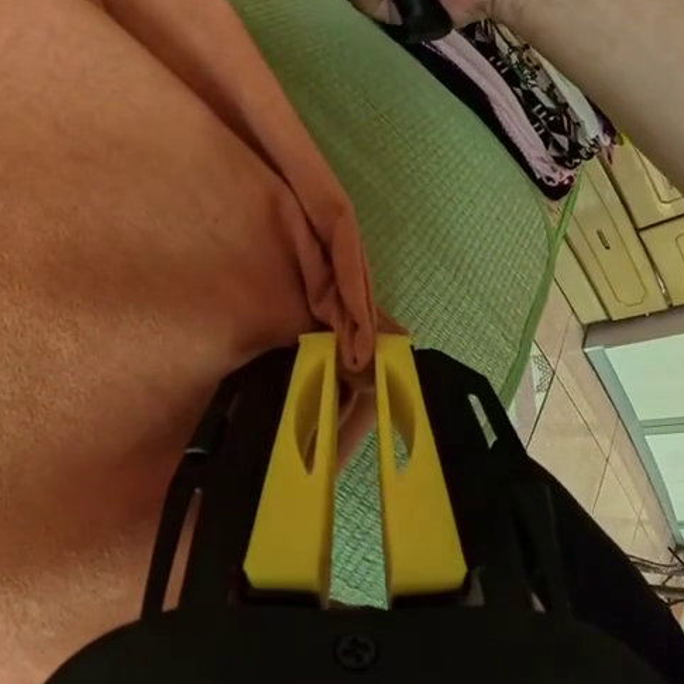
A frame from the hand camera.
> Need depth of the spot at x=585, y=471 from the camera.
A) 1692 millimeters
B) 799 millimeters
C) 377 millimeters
A) 1692 millimeters
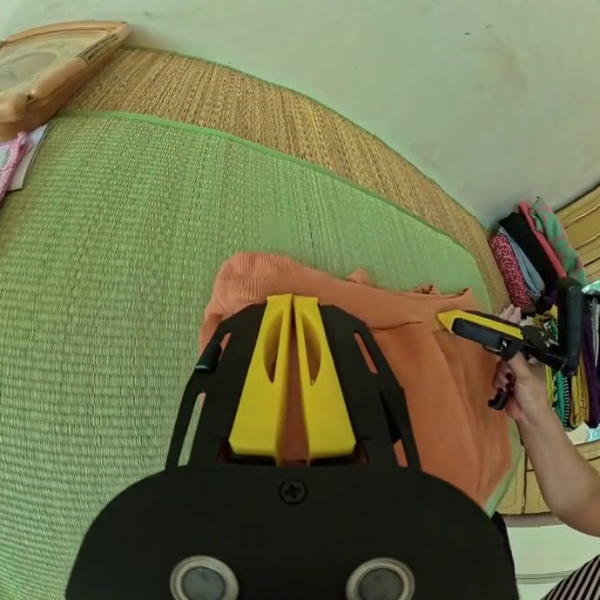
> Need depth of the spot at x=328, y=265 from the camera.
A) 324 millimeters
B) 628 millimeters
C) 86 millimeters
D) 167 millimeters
A) 324 millimeters
